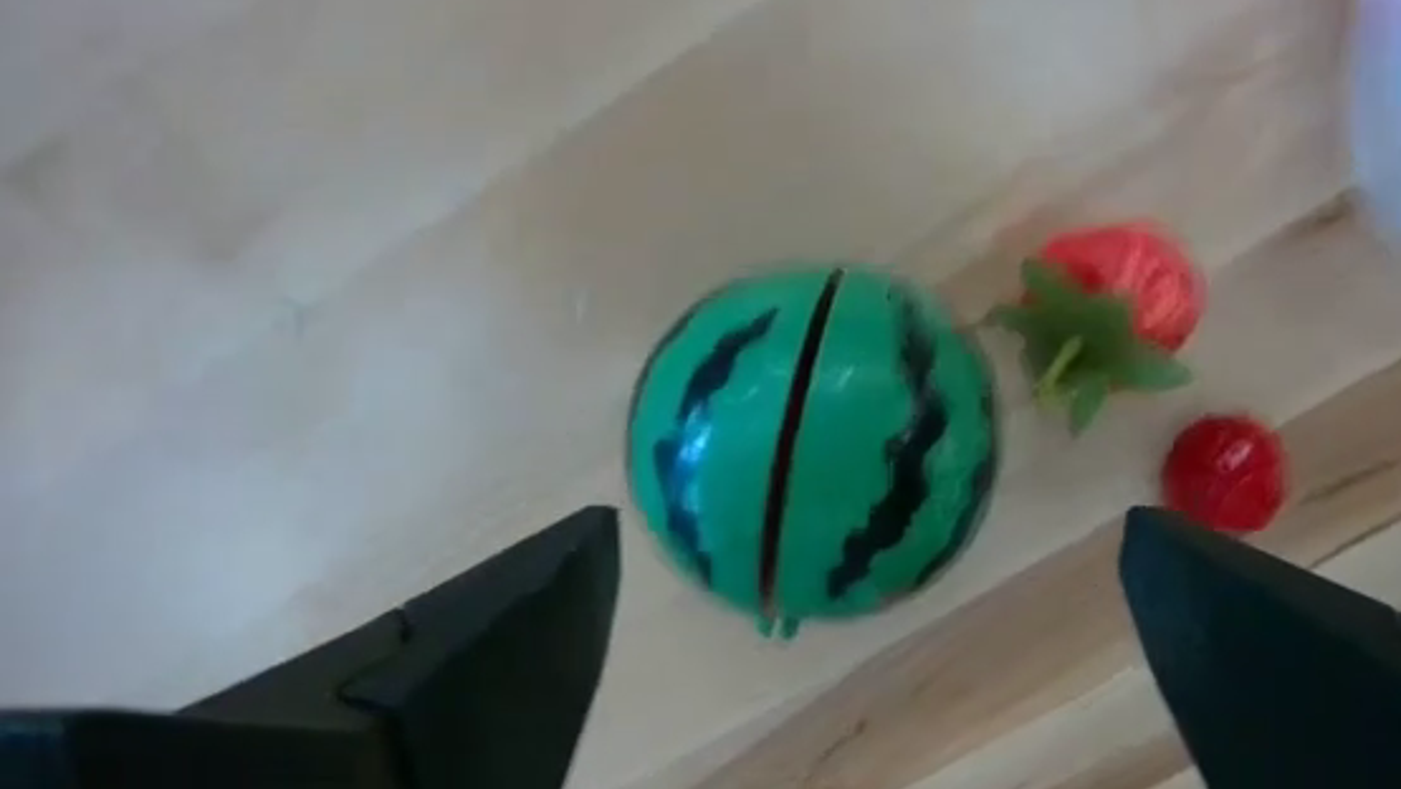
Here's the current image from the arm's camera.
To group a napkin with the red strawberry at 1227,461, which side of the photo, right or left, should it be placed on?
right

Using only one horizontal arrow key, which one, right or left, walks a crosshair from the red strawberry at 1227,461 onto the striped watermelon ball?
left

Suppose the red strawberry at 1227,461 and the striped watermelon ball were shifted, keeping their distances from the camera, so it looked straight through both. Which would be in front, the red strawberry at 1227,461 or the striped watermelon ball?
the striped watermelon ball

